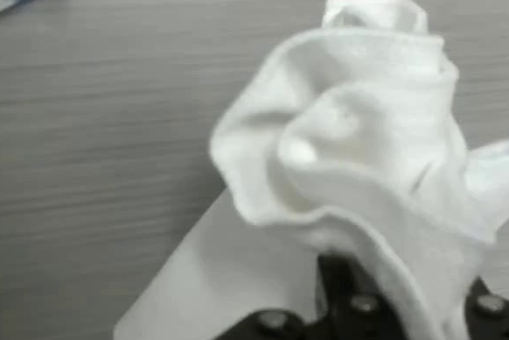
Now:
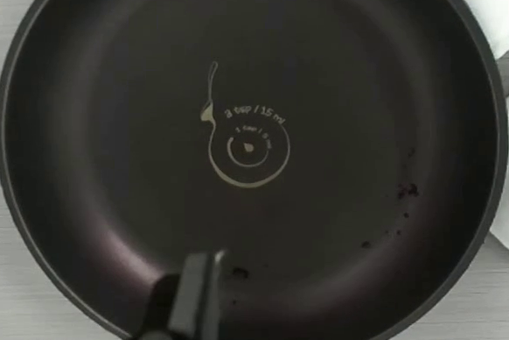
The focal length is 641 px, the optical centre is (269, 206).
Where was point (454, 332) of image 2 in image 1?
out of view
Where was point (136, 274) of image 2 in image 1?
out of view
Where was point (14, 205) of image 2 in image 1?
out of view
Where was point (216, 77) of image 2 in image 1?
out of view
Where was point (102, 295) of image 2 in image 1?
out of view
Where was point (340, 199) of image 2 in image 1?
out of view
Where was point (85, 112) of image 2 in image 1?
out of view
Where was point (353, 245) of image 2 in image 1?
out of view
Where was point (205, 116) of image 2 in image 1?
out of view
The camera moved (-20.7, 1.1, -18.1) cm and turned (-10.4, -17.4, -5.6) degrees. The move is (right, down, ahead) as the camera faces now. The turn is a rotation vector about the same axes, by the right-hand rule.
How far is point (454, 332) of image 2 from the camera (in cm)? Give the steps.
Same point in image 1: out of view, so can't triangulate
Depth by eye ≈ 51.0 cm
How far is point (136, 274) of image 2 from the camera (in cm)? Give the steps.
Same point in image 1: out of view, so can't triangulate
Depth by eye ≈ 47.5 cm
